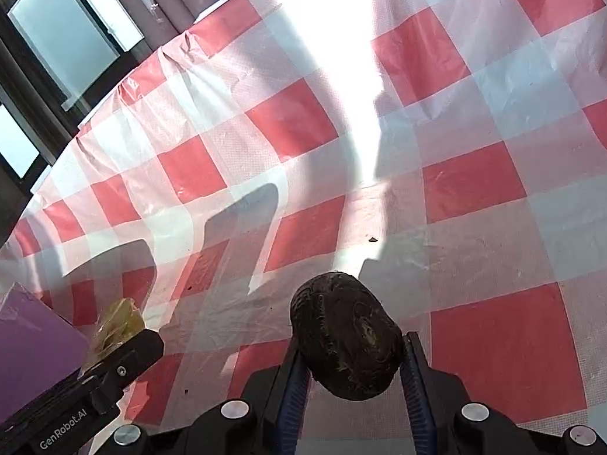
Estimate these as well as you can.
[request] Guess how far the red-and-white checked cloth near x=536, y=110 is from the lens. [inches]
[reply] 7.7 in.
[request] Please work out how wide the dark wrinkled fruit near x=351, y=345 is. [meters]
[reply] 0.040 m.
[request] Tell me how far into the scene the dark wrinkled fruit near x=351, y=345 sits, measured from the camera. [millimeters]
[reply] 97 mm.
